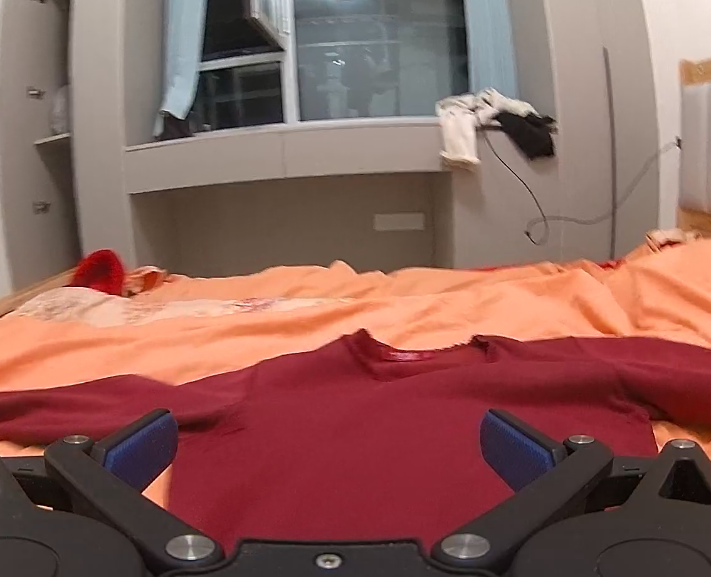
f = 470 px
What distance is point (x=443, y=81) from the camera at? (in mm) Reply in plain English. The z-distance from the camera to point (x=443, y=81) is 2593 millimeters.
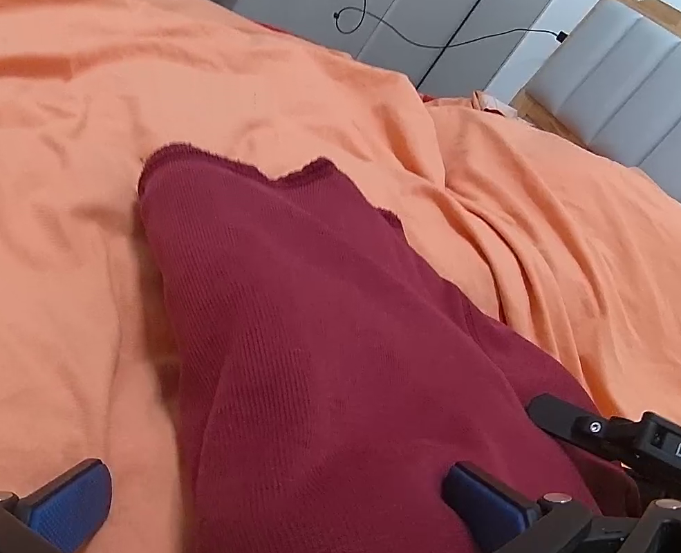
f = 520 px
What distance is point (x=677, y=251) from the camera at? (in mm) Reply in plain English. The z-distance from the camera to point (x=677, y=251) is 485 millimeters.
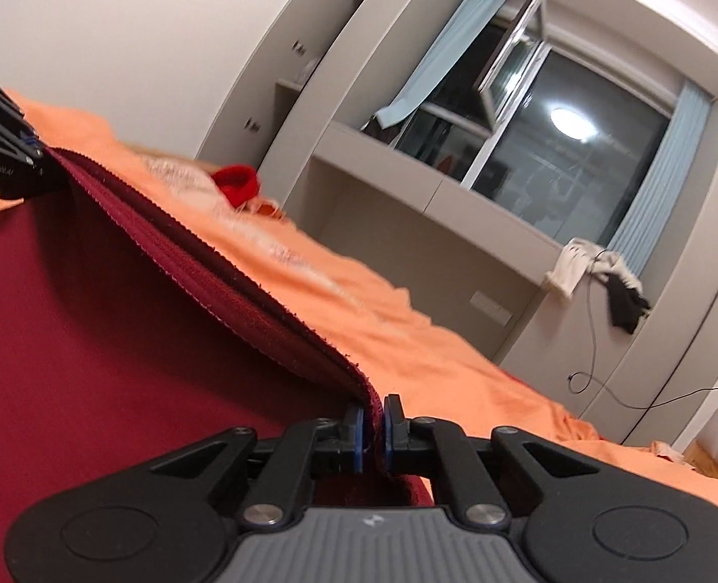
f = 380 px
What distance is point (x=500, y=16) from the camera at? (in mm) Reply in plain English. The z-distance from the camera to point (x=500, y=16) is 2002 millimeters.
